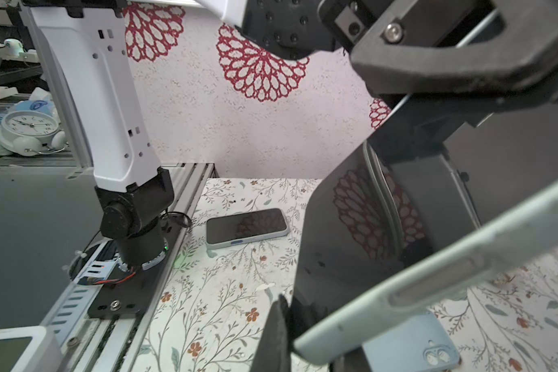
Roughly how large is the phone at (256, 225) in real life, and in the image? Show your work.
Actual size ≈ 14.7 cm
Edges: (206, 234), (286, 221)
Size in pixels = √((286 − 206)² + (234 − 221)²) = 81 px
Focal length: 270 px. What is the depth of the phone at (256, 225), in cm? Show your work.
Depth = focal length × actual size ÷ size in pixels = 270 × 14.7 ÷ 81 = 49.0 cm
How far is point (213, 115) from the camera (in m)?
0.669
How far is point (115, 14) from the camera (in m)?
0.301
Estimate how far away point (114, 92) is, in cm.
30.9
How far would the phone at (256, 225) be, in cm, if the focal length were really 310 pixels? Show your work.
Depth = focal length × actual size ÷ size in pixels = 310 × 14.7 ÷ 81 = 56.3 cm
